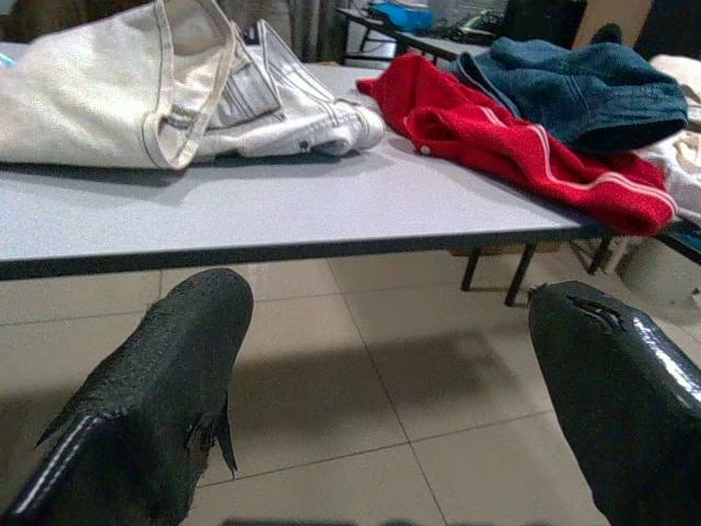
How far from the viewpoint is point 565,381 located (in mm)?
84

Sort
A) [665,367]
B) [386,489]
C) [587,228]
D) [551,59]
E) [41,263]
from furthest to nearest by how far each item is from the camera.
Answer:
[386,489] > [551,59] > [587,228] > [41,263] > [665,367]

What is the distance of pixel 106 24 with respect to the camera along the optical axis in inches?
17.21

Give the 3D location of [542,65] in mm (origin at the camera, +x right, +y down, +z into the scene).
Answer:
(260, -271, 604)

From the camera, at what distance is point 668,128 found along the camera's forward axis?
1.432 ft

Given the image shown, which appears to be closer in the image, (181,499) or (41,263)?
(181,499)

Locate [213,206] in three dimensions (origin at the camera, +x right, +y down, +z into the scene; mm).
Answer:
(-113, -45, 355)

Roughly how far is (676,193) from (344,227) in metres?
0.385

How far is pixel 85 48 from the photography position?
41.6 cm

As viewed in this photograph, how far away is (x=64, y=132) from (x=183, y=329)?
0.357 metres

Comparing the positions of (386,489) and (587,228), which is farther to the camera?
(386,489)

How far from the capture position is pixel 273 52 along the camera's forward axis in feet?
1.635

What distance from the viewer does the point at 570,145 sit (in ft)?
1.647

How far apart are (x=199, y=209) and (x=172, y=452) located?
30.7cm

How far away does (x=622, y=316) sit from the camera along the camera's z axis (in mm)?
75

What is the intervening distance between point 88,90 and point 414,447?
864 millimetres

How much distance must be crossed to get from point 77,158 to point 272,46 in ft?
0.843

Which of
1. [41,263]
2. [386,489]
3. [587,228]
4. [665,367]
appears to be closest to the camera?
[665,367]

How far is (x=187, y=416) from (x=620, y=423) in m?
0.067

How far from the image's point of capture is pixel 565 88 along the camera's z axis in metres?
0.544

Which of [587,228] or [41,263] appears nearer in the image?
[41,263]

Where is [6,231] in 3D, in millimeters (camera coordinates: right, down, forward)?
(-231, -20, 293)

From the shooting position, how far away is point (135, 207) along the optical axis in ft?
1.105
